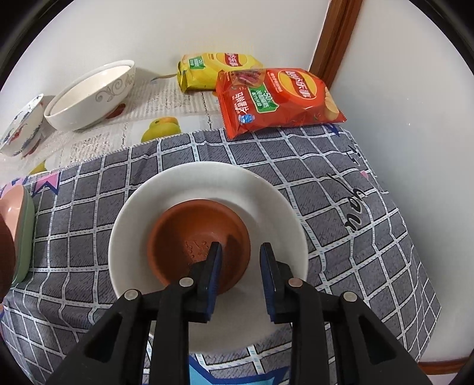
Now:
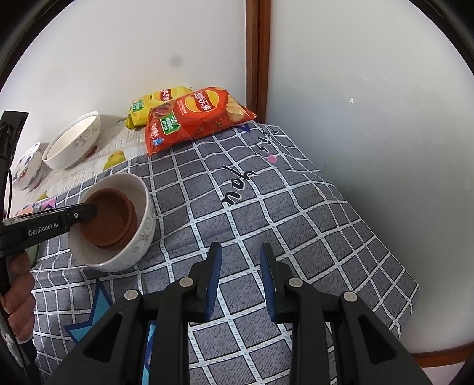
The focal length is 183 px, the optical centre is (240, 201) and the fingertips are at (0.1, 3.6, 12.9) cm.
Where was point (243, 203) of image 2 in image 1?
[363, 230]
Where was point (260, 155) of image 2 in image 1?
[357, 168]
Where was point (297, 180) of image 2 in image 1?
[391, 207]
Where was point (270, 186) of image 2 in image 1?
[378, 211]
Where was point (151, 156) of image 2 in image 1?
[231, 136]
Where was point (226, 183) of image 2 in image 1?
[344, 201]
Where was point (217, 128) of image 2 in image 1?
[311, 122]
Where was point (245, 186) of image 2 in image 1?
[362, 209]
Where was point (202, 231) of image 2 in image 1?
[329, 262]
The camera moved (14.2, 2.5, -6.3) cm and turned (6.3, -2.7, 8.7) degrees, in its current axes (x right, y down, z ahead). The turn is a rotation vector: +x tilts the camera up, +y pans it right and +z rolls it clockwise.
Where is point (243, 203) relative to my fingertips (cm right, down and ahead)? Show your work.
Match in image 1: (363, 230)
Lens distortion: too large to triangulate
Estimated depth ≈ 21.9 cm
Right of the camera = (x - centre x) · depth / focal length = (243 - 240) · 21.9 / 183 = 0.4 cm
Down from the camera = (y - centre y) · depth / focal length = (203 - 201) · 21.9 / 183 = 0.2 cm
From the fingertips = (right, down, depth) - fingertips = (0.4, 0.2, 21.9) - (0.1, 3.6, 12.9) = (0.3, -3.4, 9.0) cm
Is that point where the fingertips would close? no
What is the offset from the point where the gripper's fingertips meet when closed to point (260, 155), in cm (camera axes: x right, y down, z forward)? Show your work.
Match in image 1: (357, 168)
Lens distortion: too large to triangulate
Estimated depth ≈ 28.5 cm
Right of the camera ≈ 3.1 cm
Down from the camera ≈ -7.4 cm
From the fingertips = (right, down, depth) - fingertips = (3.1, -7.4, 28.5) - (0.1, 3.6, 12.9) = (3.0, -11.0, 15.6) cm
Is that point where the fingertips would close? no
